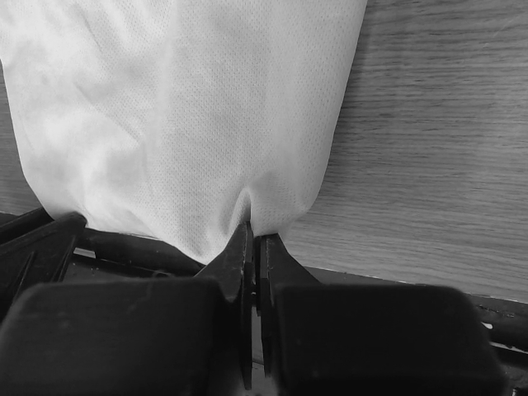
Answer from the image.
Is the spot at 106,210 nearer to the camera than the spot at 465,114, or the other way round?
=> spot at 465,114
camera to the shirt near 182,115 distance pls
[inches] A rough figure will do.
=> 6
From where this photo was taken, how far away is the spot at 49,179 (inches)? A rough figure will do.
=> 9
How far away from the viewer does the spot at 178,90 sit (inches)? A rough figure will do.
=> 6
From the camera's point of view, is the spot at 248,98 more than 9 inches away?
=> Nope
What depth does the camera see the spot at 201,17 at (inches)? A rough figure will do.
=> 6
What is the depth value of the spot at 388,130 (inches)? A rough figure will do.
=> 6
